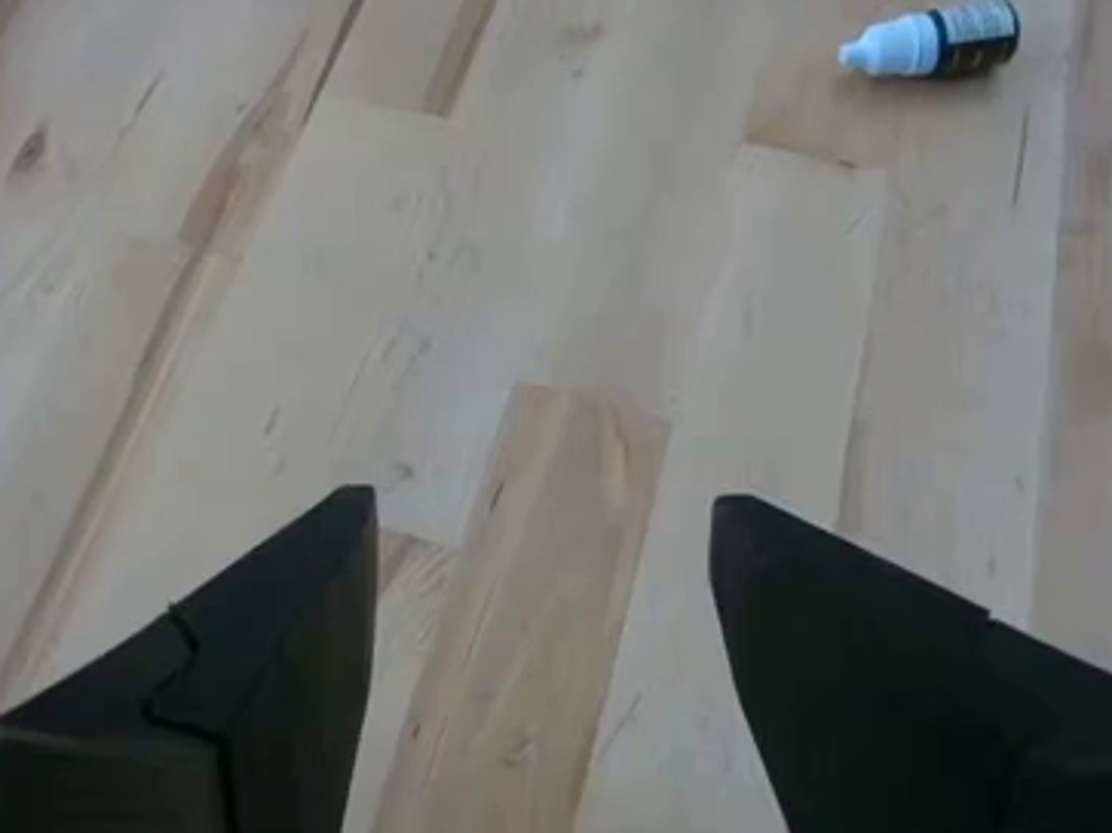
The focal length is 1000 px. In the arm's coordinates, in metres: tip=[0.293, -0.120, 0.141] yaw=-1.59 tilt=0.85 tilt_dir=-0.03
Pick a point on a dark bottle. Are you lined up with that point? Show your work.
Dark bottle: pixel (932, 41)
Where the gripper would land if it went straight down: (500, 722)
Error right in the image: about 0.128 m
Error up in the image: about 0.180 m
Image right, in the arm's axes = (cos(yaw), sin(yaw)) = (cos(-1.59), sin(-1.59)) = (-0.019, -1.000)
Image up, in the arm's axes = (-sin(yaw), cos(yaw)) = (1.000, -0.019)
Move = error right * image right + error up * image up = 0.128 * (-0.019, -1.000) + 0.180 * (1.000, -0.019) = (0.178, -0.131) m
Target = tip + move = (0.293, -0.120) + (0.178, -0.131) = (0.471, -0.251) m
Length of the move = sqrt(0.178^2 + (-0.131)^2) = 0.221 m
Lined up (within 0.02 m)? 0.221 >= 0.02, so no
